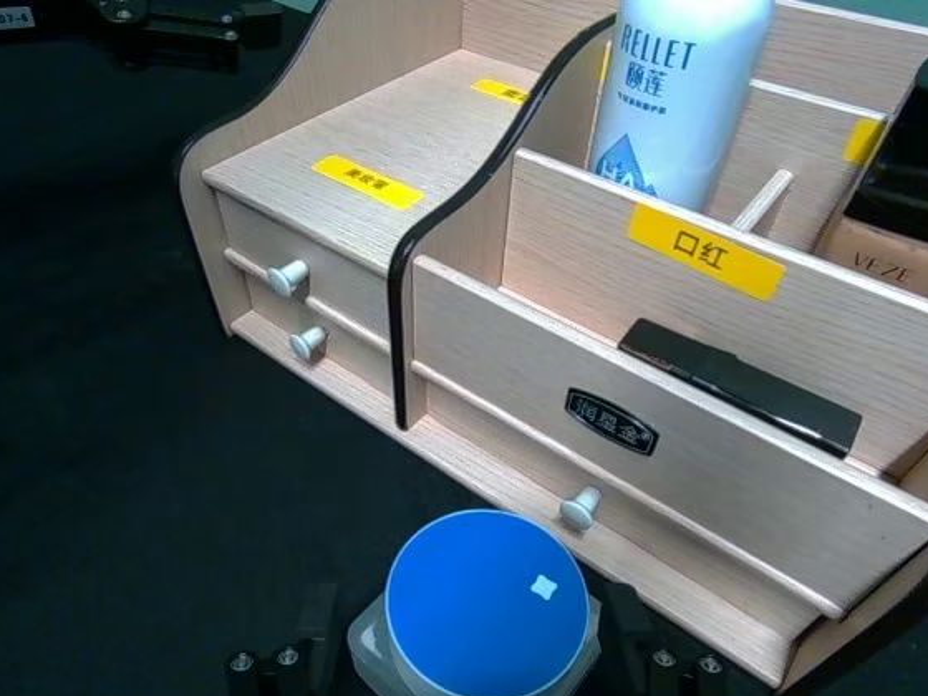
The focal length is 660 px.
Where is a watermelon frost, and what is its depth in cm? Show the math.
Pixel: (489, 602)
Endpoints: (389, 567), (570, 695)
Size in the image = sqrt((570 - 389)**2 + (695 - 567)**2) = 222 px
Physical size ~ 5.7 cm
Depth = focal length * physical size / size in the image = 660 * 5.7 / 222 = 16.9 cm
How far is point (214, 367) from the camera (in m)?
0.301
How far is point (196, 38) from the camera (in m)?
0.278
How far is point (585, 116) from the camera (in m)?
0.259
